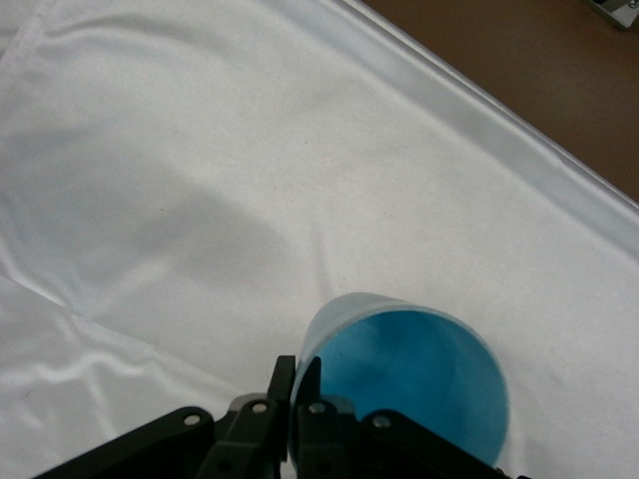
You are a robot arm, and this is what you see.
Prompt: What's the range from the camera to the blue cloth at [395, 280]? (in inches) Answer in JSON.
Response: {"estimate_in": null}

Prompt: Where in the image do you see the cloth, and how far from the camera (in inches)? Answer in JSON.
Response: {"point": [200, 150], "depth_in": 13.3}

